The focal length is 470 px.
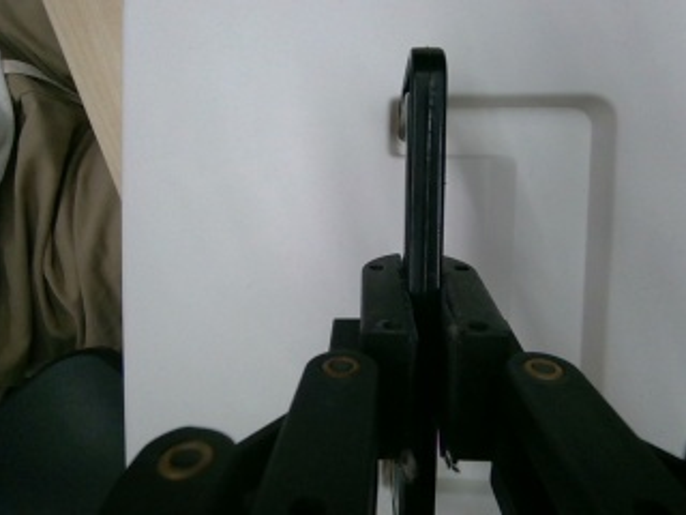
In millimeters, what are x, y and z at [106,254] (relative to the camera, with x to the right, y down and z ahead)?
(-190, -3, 384)

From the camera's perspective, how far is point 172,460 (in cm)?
5.8

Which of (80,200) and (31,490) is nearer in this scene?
(31,490)

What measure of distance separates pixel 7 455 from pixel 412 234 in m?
0.30

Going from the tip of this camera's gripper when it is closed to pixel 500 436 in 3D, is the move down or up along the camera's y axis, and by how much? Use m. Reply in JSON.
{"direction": "down", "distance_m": 0.023}

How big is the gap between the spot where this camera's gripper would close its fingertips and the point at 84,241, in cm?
34.8

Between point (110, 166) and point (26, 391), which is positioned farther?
point (110, 166)

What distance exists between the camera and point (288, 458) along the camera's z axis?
2.18 inches

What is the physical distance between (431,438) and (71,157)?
423 mm

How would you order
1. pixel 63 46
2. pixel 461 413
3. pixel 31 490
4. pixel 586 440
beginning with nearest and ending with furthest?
pixel 586 440 → pixel 461 413 → pixel 31 490 → pixel 63 46

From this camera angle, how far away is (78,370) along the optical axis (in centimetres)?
27.5

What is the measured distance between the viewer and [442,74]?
85 millimetres

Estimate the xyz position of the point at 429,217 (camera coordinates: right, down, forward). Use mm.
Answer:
(17, -8, 88)

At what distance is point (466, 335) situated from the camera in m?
0.07

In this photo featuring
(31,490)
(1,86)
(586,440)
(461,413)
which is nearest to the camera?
(586,440)

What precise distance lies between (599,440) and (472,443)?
0.03 meters

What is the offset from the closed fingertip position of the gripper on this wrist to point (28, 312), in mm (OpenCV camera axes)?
(-267, 38, 275)

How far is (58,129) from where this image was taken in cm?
39.2

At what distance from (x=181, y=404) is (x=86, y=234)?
0.24 meters

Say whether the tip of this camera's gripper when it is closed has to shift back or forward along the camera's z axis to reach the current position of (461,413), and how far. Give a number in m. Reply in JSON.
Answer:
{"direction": "back", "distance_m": 0.035}

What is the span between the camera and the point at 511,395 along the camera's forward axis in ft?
0.23

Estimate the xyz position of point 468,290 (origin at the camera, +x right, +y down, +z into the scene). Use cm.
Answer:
(2.4, 0.6, 9.0)

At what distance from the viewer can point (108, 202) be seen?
0.38 metres

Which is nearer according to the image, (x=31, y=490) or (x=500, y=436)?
(x=500, y=436)

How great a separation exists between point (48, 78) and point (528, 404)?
1.539 ft

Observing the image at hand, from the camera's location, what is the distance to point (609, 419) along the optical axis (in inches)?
2.31

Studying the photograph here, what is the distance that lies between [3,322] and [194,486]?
41.6cm
